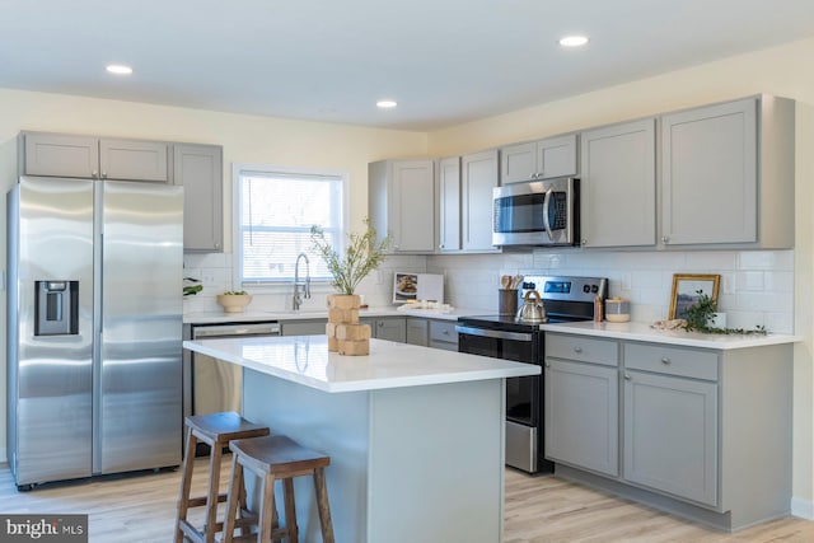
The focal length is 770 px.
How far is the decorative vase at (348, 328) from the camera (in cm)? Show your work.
Edges: (348, 294), (348, 355)
Actual size: about 25.0 cm
Size in the image = 355 - 294 = 61 px
Depth = focal length * actual size / size in the image = 770 * 25.0 / 61 = 315.6 cm
